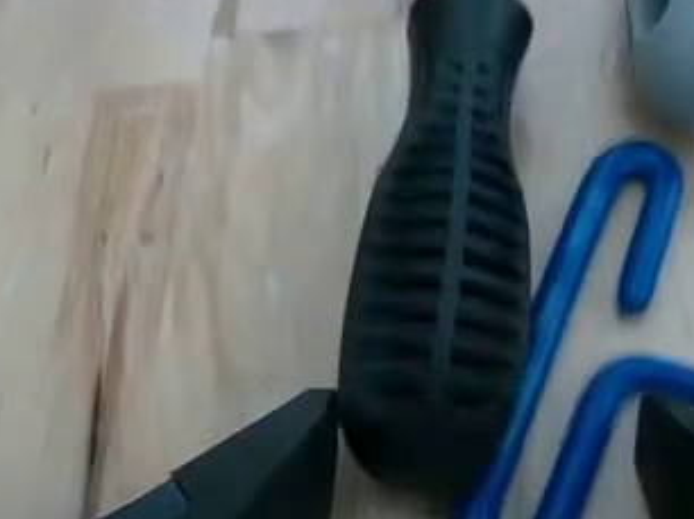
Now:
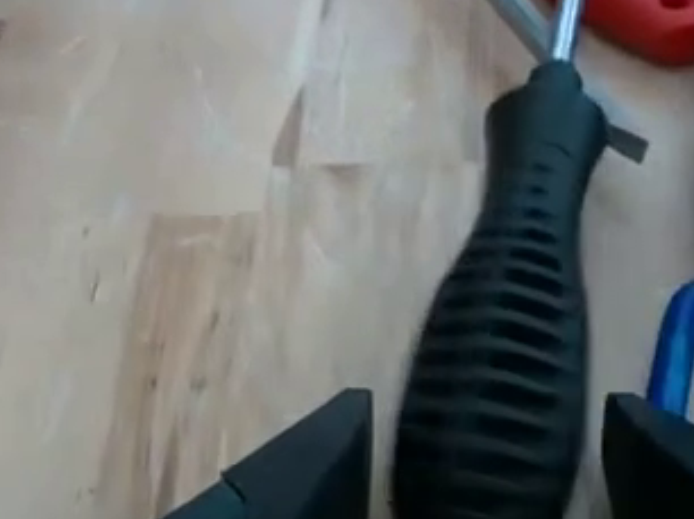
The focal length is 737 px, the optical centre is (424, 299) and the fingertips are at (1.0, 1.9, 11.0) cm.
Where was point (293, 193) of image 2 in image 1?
[232, 61]
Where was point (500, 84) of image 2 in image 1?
out of view
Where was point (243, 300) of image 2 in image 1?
[186, 160]
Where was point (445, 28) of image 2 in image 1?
out of view
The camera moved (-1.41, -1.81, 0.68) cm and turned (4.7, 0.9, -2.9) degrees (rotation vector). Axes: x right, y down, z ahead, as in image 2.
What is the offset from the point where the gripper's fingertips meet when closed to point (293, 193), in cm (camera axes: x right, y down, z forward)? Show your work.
Same point in image 1: (232, 61)
Lens distortion: small
Without the rotation = (232, 61) rotated by (-4.7, -0.9, 2.9) degrees = (235, 116)
Parallax in y = 116 - 193 = -77 px
Pixels from centre = 116 - 299 = -183 px
Depth = (focal length × move down - pixels from centre × move ahead) / parallax = (737 × (-1.81) - (-183) × 0.68) / (-77) = (-1333.97 - (-124.44)) / (-77) = -1209.53 / (-77) = 15.7 cm
Right of the camera = (x - centre x) × depth / focal length = (293 - 424) × 15.7 / 737 = -2.8 cm
Down from the camera = (y - centre y) × depth / focal length = (193 - 299) × 15.7 / 737 = -2.3 cm
From the fingertips = (right, down, depth) - fingertips = (-2.8, -2.3, 15.7) - (1.0, 1.9, 11.0) = (-3.8, -4.2, 4.7) cm
Is that point where the fingertips would close? no
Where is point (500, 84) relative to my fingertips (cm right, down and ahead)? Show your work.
Same point in image 1: out of view, so can't triangulate
Estimated depth ≈ 16.5 cm
Right of the camera = (x - centre x) × depth / focal length = (500 - 424) × 16.5 / 737 = 1.7 cm
Down from the camera = (y - centre y) × depth / focal length = (84 - 299) × 16.5 / 737 = -4.8 cm
From the fingertips = (right, down, depth) - fingertips = (1.7, -4.8, 16.5) - (1.0, 1.9, 11.0) = (0.7, -6.7, 5.5) cm
Is that point where the fingertips would close? no
